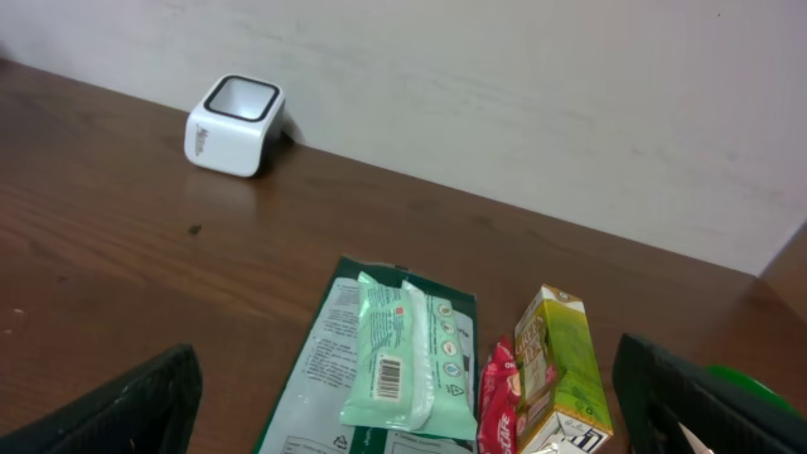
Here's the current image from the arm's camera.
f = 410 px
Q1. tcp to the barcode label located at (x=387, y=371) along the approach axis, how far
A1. approximately 12.7 cm

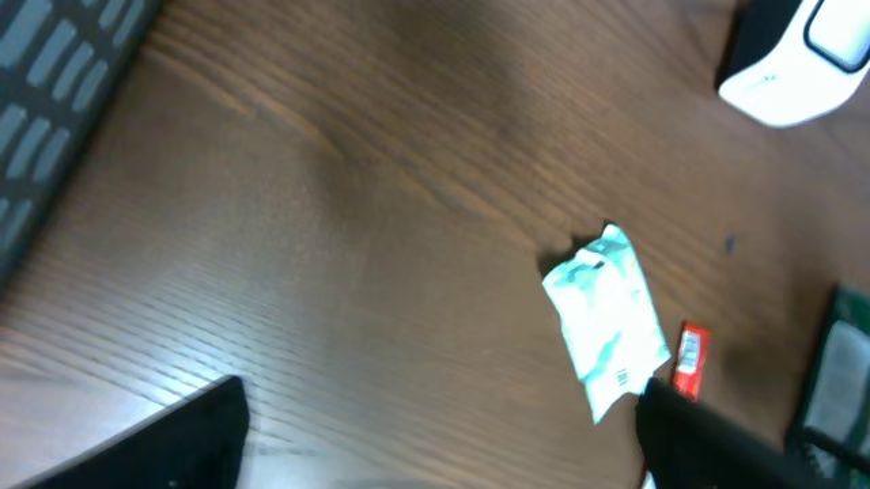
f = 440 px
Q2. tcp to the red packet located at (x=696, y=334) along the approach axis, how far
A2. approximately 23.9 cm

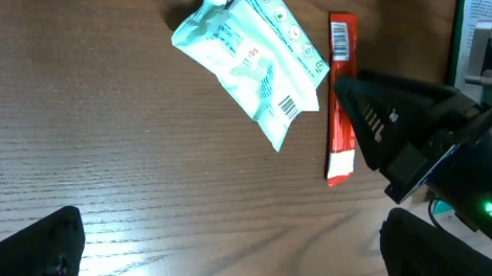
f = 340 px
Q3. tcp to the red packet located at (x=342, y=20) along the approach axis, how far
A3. approximately 23.0 cm

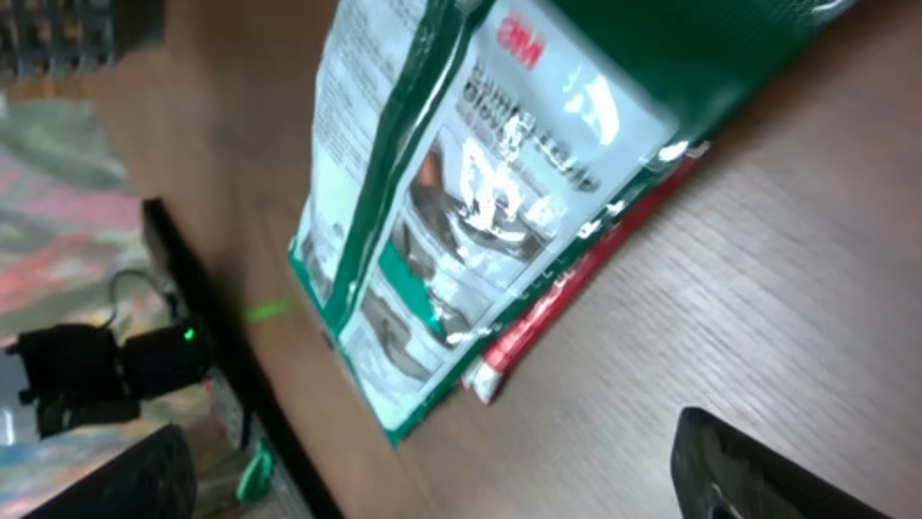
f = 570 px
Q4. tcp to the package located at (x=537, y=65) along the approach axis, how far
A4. approximately 7.9 cm

